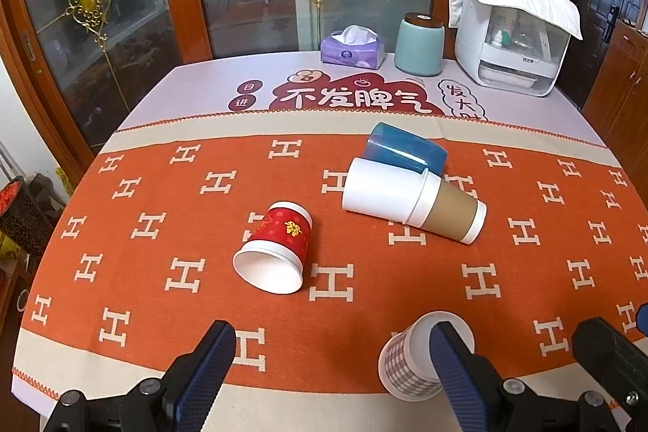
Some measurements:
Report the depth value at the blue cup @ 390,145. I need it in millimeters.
386
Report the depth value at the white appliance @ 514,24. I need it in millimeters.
483
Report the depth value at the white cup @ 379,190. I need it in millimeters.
346
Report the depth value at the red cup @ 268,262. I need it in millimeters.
305
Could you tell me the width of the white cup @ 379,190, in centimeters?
8.7
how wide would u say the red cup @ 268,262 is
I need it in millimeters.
59
